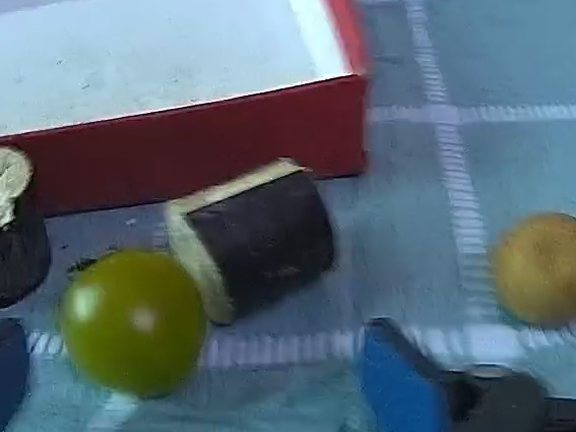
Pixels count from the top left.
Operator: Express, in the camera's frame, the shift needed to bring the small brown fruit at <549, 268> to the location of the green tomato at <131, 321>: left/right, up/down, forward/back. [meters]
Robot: 0.099 left, 0.010 down, 0.000 forward
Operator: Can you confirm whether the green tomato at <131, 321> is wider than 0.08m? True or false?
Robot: False.
